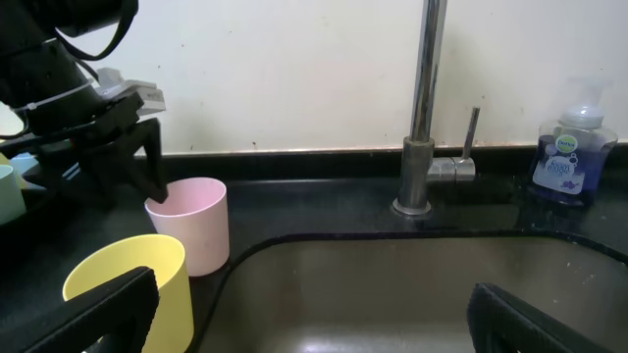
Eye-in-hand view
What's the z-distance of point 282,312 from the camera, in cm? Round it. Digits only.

36

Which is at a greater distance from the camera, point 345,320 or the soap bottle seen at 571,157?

soap bottle seen at 571,157

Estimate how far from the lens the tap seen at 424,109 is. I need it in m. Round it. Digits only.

0.37

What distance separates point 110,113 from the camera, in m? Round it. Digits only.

0.25

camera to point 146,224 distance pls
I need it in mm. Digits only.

412

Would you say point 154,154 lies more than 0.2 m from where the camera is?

yep

